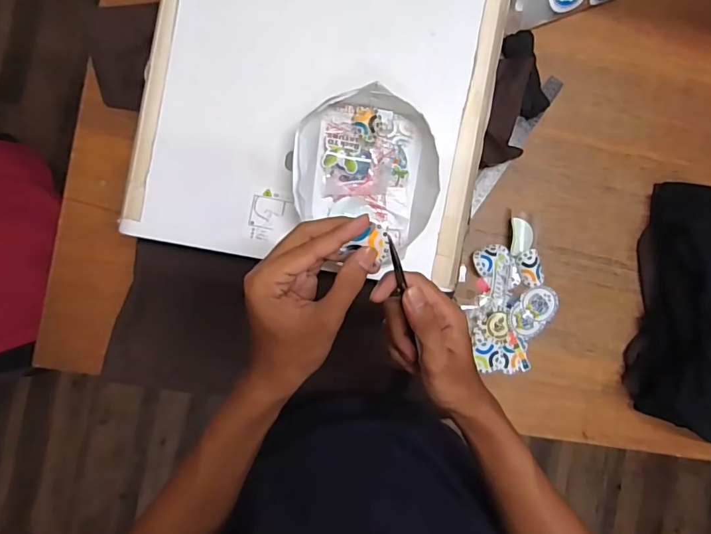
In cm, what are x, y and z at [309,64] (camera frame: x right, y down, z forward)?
(-5.3, -24.1, 56.8)

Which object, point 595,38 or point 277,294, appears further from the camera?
point 595,38

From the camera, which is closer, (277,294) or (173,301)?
(277,294)

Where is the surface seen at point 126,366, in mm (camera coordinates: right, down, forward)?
(-329, 145, 715)

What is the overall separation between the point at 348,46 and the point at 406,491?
1.592ft

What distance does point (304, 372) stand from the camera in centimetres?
36.4

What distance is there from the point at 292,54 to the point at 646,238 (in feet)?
1.96

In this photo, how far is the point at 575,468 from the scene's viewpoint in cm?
150.7

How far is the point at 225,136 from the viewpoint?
572mm

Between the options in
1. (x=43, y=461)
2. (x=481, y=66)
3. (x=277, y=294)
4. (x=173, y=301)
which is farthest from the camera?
(x=43, y=461)

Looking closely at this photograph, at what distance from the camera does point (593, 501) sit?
1504 millimetres

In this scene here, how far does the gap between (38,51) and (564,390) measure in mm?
1780

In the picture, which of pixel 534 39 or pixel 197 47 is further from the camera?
pixel 534 39

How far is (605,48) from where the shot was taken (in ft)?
2.40

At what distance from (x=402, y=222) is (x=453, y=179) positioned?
0.272 ft

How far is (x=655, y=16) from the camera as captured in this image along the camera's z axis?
2.363ft

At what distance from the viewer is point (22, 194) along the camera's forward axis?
38.77 inches

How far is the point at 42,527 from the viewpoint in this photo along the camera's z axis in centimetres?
150.4

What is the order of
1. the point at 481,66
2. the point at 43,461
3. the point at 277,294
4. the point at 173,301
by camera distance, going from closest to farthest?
the point at 277,294, the point at 481,66, the point at 173,301, the point at 43,461

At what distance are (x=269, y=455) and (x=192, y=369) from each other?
0.882 feet

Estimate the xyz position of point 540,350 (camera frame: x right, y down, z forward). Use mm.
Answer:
(297, 133, 729)

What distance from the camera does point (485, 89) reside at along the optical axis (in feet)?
1.87

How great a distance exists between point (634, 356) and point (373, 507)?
539 millimetres
